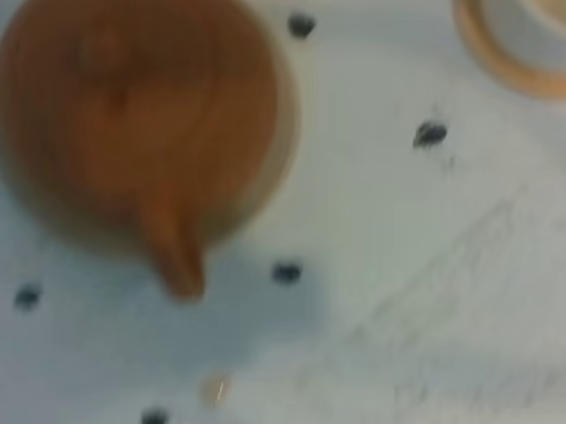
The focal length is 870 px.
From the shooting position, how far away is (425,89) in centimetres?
31.0

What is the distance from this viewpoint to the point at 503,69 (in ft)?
1.01

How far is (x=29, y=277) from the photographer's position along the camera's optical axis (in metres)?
0.30

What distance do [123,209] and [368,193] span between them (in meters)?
0.10

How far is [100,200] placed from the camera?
0.808ft

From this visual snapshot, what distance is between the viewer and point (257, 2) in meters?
0.31

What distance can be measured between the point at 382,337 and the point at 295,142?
7.5 cm

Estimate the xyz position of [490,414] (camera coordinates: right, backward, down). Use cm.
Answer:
(7.0, -29.4, 6.8)

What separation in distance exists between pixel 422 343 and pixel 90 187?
0.415 ft

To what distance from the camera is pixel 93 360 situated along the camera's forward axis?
297 mm

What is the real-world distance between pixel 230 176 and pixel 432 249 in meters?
0.08

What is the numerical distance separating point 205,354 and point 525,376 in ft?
0.36

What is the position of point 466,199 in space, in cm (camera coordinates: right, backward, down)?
(6.4, -30.5, -0.4)

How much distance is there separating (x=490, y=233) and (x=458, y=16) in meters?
0.08

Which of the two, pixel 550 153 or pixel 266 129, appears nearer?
pixel 266 129

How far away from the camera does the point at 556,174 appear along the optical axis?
30.6 centimetres

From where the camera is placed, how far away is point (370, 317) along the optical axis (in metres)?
0.30

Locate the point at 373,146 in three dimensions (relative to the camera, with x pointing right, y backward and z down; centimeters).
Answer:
(3.2, -30.7, -2.3)

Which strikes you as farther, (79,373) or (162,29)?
(79,373)

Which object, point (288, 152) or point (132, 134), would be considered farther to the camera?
point (288, 152)

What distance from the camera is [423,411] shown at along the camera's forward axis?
0.964ft
